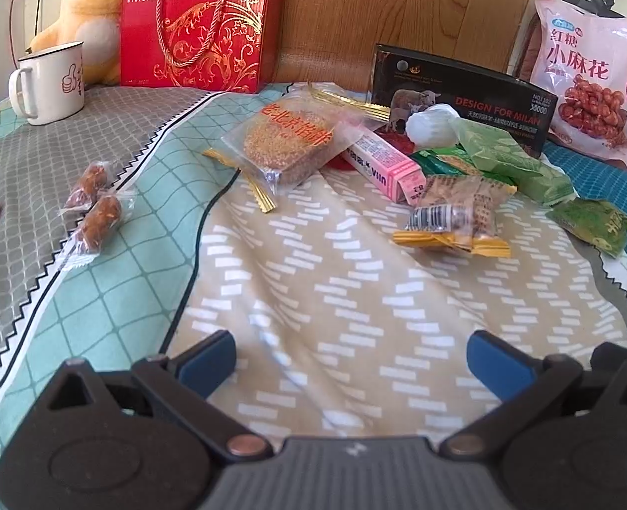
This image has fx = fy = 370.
Along the camera's viewing axis, the point at (195,7) is 37 cm out.
The range from the camera to the yellow plush duck at (90,13) is 35 cm.
The range from the camera to the pink carton at (383,162) is 25 cm.
Looking through the camera, the large pink bag at (590,80) is about 36 cm away.
Measured point to point, the black box at (466,103) and the peanut packet at (456,217) are 21 cm apart.
Of the red biscuit box at (203,19) and the peanut packet at (456,217), nearest the camera position is the peanut packet.
The estimated depth of the point at (321,212) from the camera is 23 cm.
Measured in 3D, the distance from the pink carton at (383,162) to the patterned bedspread at (347,294) is 11 cm.
